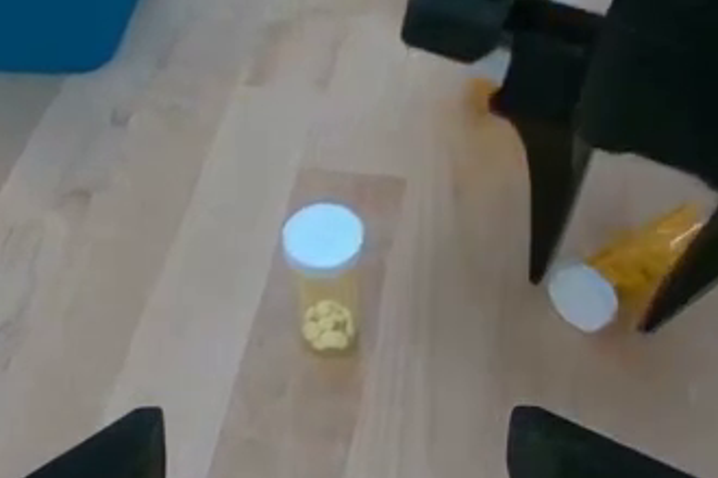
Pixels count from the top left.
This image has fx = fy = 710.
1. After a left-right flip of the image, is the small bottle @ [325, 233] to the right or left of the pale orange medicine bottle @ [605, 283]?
right
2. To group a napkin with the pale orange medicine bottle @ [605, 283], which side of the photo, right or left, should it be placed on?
right
